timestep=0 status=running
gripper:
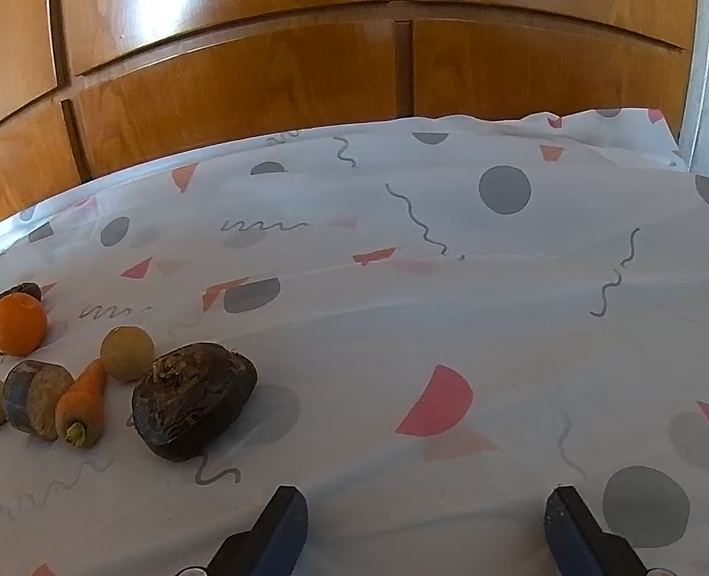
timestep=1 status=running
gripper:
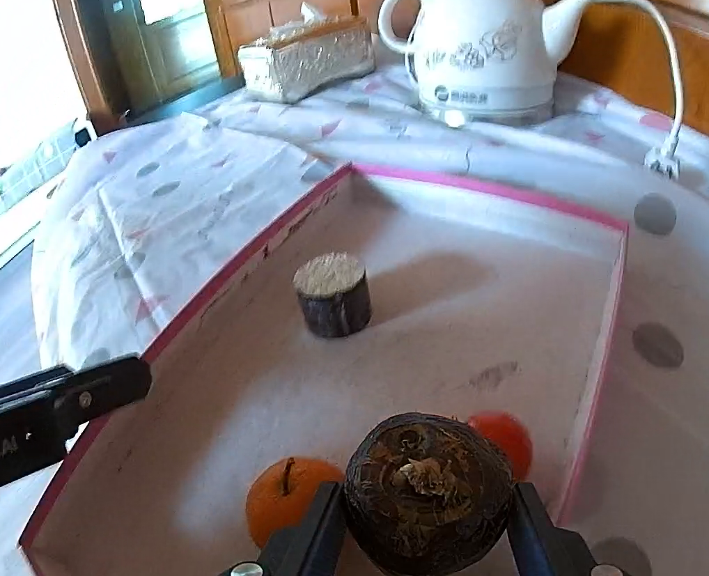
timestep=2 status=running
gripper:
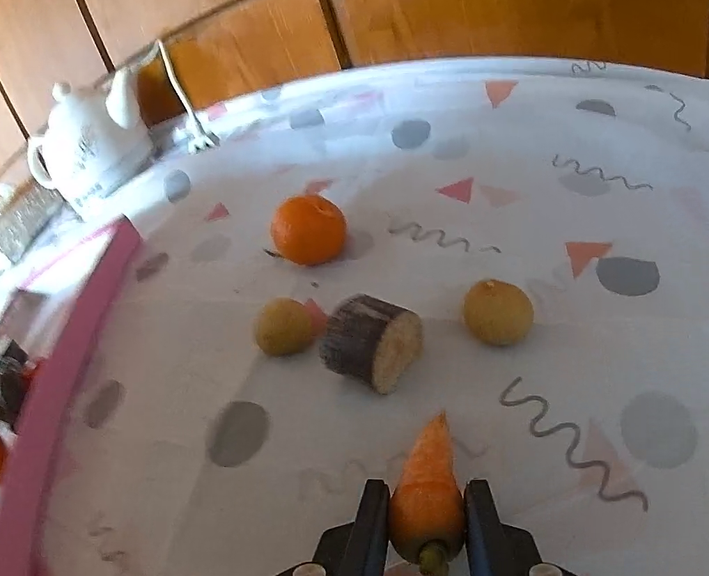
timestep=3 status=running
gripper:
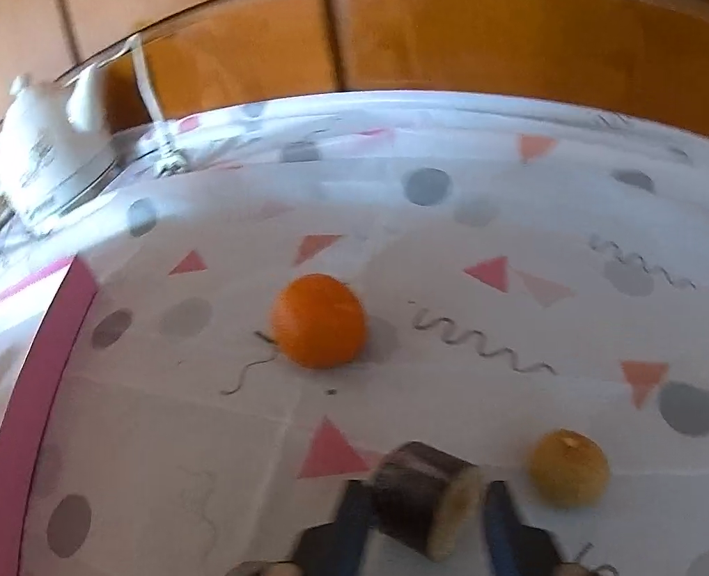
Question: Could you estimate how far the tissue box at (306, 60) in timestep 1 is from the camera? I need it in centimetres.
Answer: Approx. 53.1cm.

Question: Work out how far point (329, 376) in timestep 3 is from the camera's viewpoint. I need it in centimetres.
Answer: Approx. 17.9cm.

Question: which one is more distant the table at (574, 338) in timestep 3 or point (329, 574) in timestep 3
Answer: The table at (574, 338) in timestep 3.

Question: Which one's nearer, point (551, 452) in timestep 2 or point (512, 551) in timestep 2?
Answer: Point (512, 551) in timestep 2.

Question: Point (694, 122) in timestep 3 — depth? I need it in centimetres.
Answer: Approx. 27.9cm.

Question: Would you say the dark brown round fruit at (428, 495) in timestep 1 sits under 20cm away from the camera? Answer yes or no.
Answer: Yes.

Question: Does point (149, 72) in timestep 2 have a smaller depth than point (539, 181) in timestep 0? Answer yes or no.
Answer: No.

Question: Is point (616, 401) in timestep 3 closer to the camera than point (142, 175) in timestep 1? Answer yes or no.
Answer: Yes.

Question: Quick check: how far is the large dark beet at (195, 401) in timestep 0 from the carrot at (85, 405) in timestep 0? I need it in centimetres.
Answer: Approx. 5.8cm.

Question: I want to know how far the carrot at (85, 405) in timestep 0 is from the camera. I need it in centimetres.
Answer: Approx. 14.1cm.

